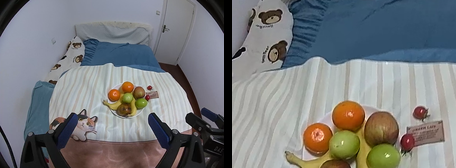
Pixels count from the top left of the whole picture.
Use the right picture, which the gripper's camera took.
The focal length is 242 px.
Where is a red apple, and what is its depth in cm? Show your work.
Position in the image: (381, 128)
Endpoints: (363, 130), (398, 126)
Apparent span = sqrt((398 - 363)^2 + (130 - 126)^2) = 35 px
True span ≈ 6.5 cm
Distance from the camera = focal length * true span / apparent span = 242 * 6.5 / 35 = 44.9 cm
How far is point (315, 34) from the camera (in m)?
1.360
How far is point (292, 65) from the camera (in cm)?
123.5
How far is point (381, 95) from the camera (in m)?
0.550
